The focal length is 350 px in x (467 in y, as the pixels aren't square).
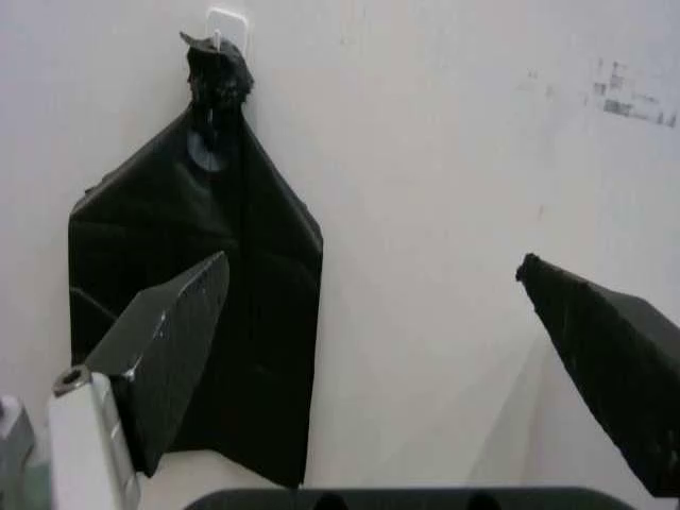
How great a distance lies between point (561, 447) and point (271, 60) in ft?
1.807

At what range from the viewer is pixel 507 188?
0.488 m

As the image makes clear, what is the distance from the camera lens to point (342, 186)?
18.47 inches

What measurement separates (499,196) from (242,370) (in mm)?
399

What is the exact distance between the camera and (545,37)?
46.7 cm

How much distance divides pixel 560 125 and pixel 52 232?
2.294 ft

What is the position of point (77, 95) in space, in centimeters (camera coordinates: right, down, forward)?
(-32.7, -15.2, 42.9)

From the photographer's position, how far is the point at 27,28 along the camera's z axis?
0.416 meters

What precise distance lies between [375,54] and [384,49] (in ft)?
0.040

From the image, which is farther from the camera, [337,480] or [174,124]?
[337,480]

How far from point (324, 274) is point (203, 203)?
0.172 metres

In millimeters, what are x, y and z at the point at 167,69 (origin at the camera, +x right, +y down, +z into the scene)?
(-215, -178, 434)

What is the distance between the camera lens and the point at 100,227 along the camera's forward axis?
0.411m

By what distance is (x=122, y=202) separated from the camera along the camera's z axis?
414 millimetres

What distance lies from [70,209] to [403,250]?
0.445 m

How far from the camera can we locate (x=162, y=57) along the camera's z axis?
16.99 inches

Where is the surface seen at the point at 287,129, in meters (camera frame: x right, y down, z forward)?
(-0.066, -0.126, 0.454)

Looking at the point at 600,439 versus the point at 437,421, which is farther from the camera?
the point at 437,421

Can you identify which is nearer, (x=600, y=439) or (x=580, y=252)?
(x=600, y=439)

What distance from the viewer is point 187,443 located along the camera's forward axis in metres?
0.481

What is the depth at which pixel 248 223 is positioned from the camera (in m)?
0.433
